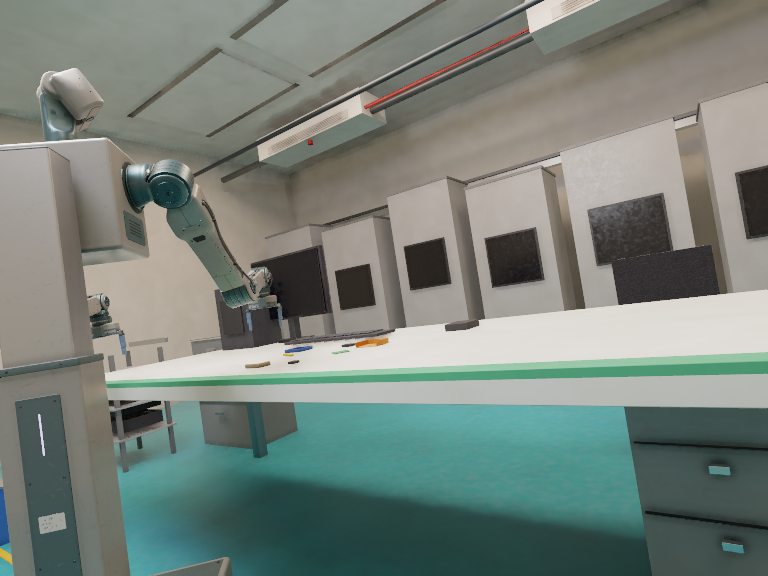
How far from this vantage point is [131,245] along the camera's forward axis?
107.0 centimetres

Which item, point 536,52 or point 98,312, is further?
point 536,52

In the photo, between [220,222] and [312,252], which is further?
[220,222]

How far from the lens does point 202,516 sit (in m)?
2.188

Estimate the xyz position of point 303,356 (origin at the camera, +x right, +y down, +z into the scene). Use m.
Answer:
(-0.303, 0.258, 1.624)

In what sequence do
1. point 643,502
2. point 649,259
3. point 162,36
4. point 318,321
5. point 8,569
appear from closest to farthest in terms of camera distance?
point 643,502, point 8,569, point 649,259, point 162,36, point 318,321

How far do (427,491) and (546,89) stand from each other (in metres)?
5.267

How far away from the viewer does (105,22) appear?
361.4 cm

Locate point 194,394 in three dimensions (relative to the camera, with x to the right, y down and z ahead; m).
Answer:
(-0.589, 0.331, 1.341)

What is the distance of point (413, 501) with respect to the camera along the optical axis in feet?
6.579

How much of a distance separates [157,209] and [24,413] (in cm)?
584.9

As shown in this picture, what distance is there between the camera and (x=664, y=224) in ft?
12.577

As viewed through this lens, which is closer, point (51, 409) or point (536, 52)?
point (51, 409)

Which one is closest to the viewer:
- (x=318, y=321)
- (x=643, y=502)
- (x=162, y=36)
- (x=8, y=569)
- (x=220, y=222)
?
(x=643, y=502)

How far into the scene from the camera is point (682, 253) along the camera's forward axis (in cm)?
245.7

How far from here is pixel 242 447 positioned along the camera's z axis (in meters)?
3.277

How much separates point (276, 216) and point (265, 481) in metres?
5.916

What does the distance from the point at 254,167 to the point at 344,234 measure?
170.5 centimetres

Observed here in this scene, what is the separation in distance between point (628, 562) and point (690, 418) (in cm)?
64.1

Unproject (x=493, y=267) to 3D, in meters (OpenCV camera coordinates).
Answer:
(1.203, -0.225, 4.739)

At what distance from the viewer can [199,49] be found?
163.23 inches

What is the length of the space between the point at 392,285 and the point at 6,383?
5.033 metres

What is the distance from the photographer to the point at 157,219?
19.602 feet
